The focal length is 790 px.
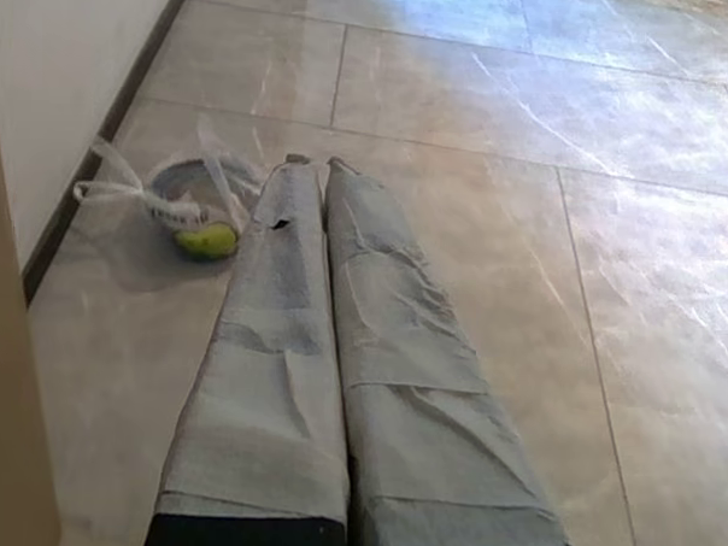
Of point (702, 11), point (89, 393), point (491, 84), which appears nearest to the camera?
point (89, 393)

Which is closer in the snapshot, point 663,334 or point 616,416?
point 616,416

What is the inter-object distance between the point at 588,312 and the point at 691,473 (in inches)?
10.52

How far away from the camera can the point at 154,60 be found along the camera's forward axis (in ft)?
5.05

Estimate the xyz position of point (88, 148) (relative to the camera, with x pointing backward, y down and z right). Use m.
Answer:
(-1.224, -0.203, -0.453)

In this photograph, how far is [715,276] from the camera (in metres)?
1.35

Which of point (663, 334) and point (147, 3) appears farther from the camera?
point (147, 3)

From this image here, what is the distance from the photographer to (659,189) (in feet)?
4.92

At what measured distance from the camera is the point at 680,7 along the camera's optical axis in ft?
6.92

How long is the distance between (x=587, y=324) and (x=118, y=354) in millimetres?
681

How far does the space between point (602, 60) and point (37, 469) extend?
5.133 ft

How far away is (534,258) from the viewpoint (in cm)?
130.0

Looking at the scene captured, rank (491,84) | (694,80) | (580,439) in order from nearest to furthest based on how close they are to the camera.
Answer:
(580,439) < (491,84) < (694,80)

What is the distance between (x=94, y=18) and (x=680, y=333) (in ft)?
3.27

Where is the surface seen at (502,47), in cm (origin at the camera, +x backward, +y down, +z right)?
(-180.9, -51.2, 30.3)

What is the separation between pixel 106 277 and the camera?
1098 mm

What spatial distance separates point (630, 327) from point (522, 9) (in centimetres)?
104.0

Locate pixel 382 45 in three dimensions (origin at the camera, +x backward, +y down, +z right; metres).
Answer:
(-1.723, -0.502, 0.035)

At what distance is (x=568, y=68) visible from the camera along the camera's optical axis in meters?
1.78

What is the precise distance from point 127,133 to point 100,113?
10.3 centimetres

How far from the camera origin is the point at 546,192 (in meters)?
1.44

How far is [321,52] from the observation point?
1664 mm
